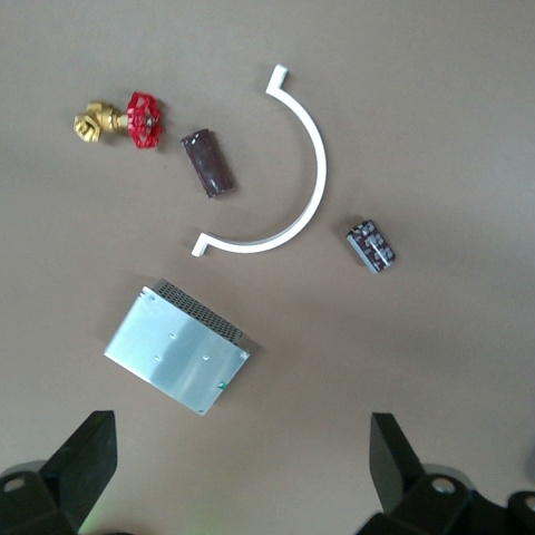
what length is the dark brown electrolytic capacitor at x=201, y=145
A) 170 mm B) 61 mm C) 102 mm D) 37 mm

B)

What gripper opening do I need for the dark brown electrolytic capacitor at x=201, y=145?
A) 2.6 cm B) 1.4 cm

A)

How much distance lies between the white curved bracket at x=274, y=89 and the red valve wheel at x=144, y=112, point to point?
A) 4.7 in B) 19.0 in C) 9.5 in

A)

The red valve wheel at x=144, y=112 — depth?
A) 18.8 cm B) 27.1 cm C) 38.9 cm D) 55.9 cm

C)

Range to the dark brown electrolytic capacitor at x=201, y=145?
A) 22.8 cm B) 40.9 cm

B)

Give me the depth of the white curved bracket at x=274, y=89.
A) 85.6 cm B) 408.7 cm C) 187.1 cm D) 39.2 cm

D)

